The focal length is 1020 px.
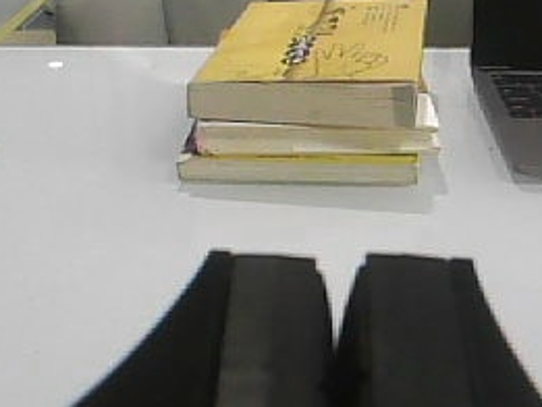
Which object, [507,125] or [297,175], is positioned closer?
[297,175]

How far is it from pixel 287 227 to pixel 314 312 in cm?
49.1

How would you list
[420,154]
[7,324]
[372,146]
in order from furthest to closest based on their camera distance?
[420,154]
[372,146]
[7,324]

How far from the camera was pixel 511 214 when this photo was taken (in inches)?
23.90

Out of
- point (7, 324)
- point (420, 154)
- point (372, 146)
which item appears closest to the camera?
point (7, 324)

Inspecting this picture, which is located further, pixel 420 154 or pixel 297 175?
pixel 420 154

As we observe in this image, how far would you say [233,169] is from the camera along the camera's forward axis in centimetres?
65.1

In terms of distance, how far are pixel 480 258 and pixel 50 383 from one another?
234 millimetres

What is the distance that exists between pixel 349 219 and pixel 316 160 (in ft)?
0.18

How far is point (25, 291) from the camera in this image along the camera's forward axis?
1.773ft

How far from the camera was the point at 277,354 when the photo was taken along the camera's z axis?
9.8 cm

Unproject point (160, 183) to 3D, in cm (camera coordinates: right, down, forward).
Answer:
(-7.0, -1.3, 65.9)

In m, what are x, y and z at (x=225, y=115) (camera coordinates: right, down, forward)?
(-0.029, -0.056, 0.646)

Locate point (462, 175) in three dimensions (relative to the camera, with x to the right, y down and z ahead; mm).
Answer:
(124, -18, 658)

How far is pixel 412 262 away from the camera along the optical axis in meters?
0.11

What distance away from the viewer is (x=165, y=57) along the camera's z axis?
90.0 centimetres

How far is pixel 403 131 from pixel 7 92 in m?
0.34

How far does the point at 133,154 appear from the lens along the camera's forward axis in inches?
27.64

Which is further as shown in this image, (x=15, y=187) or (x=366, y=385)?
(x=15, y=187)

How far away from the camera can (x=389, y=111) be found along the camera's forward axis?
628 millimetres

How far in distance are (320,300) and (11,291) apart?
17.87 inches

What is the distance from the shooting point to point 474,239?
0.58 meters
